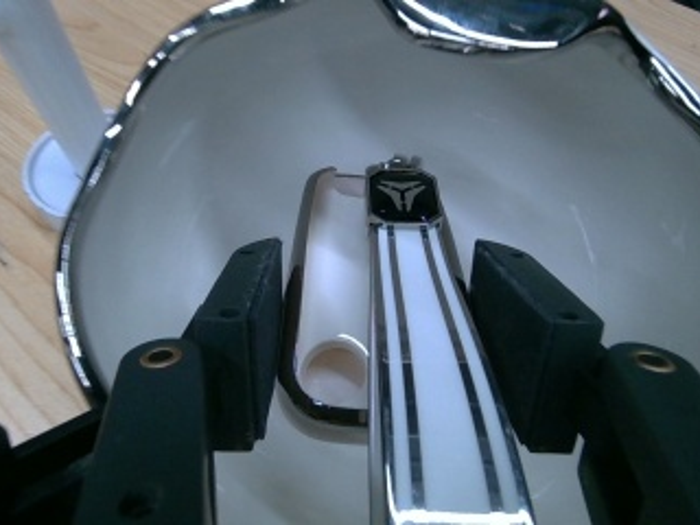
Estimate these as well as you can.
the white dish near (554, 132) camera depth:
11.3 centimeters
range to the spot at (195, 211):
12.2 centimeters
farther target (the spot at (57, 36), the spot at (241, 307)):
the spot at (57, 36)
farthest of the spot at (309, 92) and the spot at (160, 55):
the spot at (309, 92)
